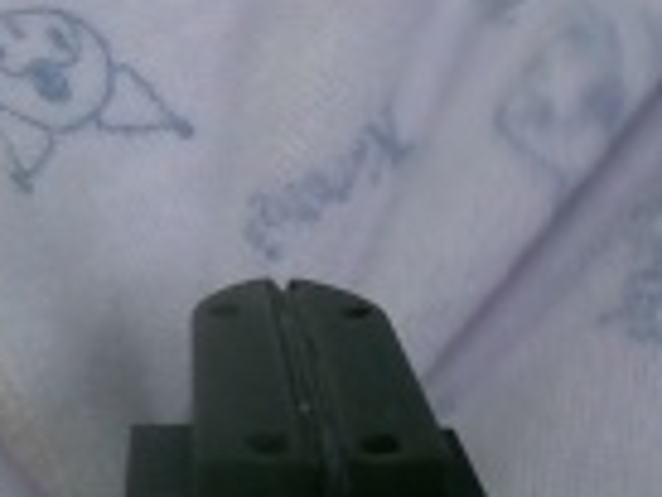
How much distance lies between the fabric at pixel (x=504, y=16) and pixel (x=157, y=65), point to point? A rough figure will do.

6 cm

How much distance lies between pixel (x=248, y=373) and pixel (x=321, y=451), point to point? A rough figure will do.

1 cm

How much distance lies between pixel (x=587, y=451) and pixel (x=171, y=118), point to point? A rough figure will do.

7 cm

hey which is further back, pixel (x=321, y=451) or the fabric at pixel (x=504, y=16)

The fabric at pixel (x=504, y=16)

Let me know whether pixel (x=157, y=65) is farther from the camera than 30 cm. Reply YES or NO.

NO

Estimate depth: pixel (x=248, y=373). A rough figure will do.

9 cm

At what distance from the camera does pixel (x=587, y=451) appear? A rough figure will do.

12 cm

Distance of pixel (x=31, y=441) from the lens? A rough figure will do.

11 cm

